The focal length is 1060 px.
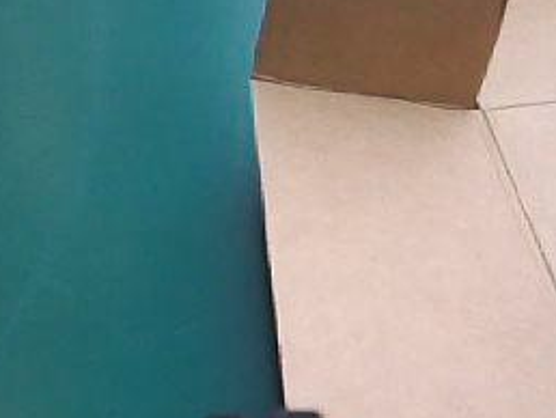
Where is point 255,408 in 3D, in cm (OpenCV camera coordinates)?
(-0.7, 6.4, 33.8)

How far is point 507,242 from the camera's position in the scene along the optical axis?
384 millimetres

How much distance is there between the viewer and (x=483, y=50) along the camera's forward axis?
0.426 meters

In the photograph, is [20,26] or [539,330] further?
[20,26]

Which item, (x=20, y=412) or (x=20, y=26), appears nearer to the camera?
(x=20, y=412)

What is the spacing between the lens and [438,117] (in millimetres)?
443

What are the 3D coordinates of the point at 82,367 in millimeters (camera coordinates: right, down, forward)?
(-66, 53, 357)

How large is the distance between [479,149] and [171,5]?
0.190 meters

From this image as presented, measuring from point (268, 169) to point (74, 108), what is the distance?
0.341 feet

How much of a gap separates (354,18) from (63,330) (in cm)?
16.3

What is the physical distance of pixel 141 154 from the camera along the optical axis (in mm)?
444

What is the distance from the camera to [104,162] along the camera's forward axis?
44.2 centimetres

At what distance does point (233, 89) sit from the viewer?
0.474 metres

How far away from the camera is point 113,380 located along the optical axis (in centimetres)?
35.2

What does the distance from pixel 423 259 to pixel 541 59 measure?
0.445ft

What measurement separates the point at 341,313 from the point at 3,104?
205 mm

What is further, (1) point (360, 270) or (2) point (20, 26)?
(2) point (20, 26)

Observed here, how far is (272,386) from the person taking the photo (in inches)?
13.57

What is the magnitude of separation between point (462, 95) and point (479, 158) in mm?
37

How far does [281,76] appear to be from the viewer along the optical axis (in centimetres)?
44.2

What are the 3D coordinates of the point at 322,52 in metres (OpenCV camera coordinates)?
(0.018, -0.063, 0.429)
